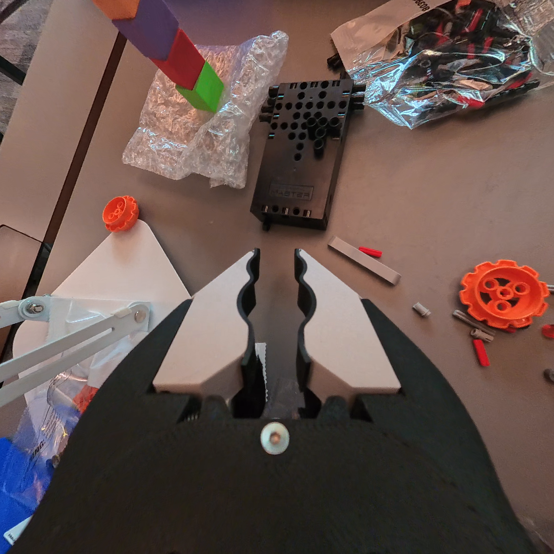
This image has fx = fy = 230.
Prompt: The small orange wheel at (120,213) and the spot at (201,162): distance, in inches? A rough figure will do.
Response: approximately 4 in

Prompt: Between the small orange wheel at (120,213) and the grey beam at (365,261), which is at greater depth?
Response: the small orange wheel

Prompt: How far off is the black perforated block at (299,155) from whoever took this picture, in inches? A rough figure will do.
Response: approximately 7 in

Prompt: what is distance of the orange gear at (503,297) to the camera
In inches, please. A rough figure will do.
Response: approximately 5 in

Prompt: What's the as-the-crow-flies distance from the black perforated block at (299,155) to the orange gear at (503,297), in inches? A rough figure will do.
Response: approximately 6 in

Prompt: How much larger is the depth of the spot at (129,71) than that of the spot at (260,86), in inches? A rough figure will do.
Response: approximately 3 in

